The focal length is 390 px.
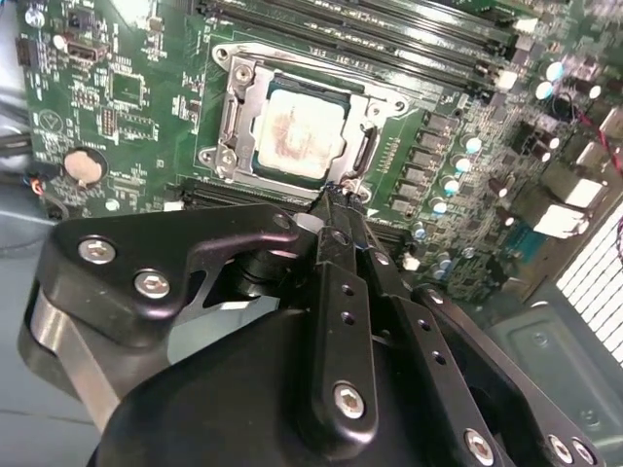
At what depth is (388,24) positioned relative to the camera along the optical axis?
181mm

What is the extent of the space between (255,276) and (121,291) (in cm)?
4.6

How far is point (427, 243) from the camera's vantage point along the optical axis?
0.25 meters

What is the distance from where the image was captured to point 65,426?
143 millimetres

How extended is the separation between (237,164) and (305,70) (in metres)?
0.06

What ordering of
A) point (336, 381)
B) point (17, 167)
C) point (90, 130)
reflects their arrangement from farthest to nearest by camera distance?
point (17, 167) > point (90, 130) > point (336, 381)

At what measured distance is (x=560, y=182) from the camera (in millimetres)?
210

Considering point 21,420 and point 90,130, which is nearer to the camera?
point 21,420

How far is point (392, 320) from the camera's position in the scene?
3.75 inches

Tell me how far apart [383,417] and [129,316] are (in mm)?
48

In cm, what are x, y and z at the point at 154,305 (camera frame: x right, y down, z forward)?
(-2.6, 1.2, 6.6)

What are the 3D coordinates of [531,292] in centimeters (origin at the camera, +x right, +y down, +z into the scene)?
(13.7, 3.7, 23.7)

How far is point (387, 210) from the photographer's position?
23.8 centimetres

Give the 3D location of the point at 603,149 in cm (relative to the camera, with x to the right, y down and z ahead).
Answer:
(15.4, -4.3, 20.0)

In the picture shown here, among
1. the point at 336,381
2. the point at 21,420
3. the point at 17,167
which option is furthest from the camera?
the point at 17,167

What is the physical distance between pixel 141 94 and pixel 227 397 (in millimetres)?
185

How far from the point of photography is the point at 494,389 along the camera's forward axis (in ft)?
0.31

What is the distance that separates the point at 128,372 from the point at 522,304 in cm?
24.2

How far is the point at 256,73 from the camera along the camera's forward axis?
0.618 ft

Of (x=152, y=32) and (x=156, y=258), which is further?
(x=152, y=32)

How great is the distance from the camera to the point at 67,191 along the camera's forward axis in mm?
230

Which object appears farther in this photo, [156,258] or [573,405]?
[573,405]

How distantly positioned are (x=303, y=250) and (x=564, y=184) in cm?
17.0
